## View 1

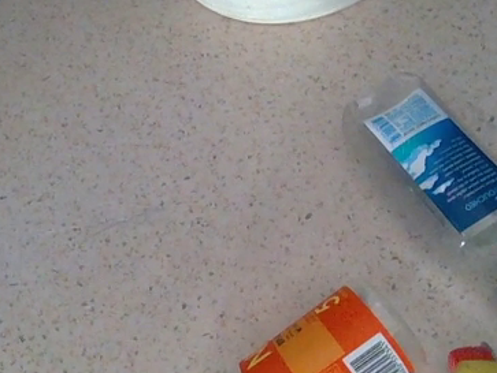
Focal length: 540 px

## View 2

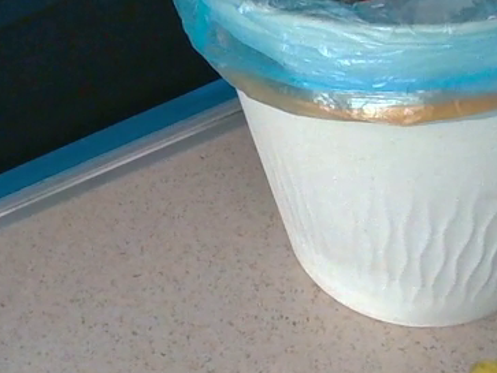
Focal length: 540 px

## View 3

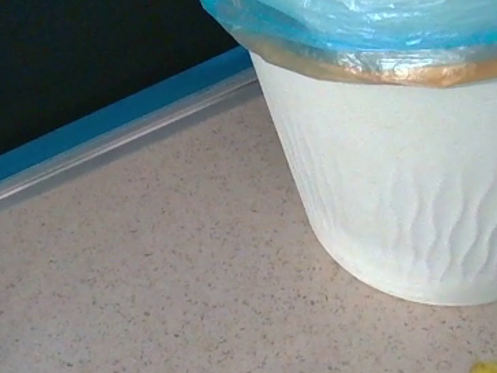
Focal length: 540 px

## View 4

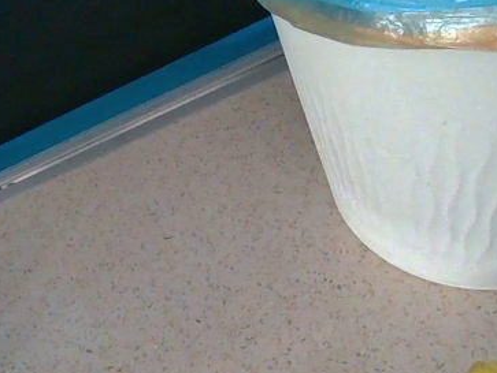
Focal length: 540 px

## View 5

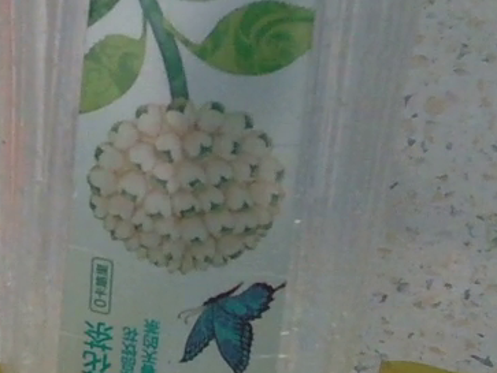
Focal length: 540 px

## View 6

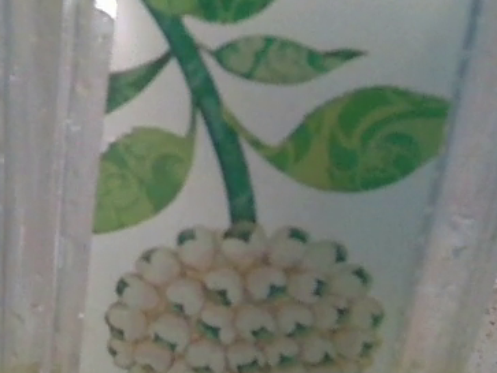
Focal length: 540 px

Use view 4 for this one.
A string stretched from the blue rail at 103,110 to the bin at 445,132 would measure 46.6 centimeters.
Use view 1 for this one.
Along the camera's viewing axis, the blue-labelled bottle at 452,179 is 31.4 centimeters out.
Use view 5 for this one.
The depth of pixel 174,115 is 6.5 centimeters.
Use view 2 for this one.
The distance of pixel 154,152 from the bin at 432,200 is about 40.6 centimeters.
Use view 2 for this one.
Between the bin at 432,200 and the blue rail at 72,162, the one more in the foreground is the bin.
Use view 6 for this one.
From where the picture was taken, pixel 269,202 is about 5.3 centimeters away.
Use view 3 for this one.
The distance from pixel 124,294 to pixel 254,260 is 12.1 centimeters.
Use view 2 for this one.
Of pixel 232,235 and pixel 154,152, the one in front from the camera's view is pixel 232,235.
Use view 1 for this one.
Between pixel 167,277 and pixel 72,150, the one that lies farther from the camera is pixel 72,150.
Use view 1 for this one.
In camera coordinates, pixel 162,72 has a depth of 45.1 centimeters.
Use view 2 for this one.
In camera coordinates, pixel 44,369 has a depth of 46.3 centimeters.
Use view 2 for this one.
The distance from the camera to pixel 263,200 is 53.6 centimeters.
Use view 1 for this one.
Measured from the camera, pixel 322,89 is 41.8 centimeters away.
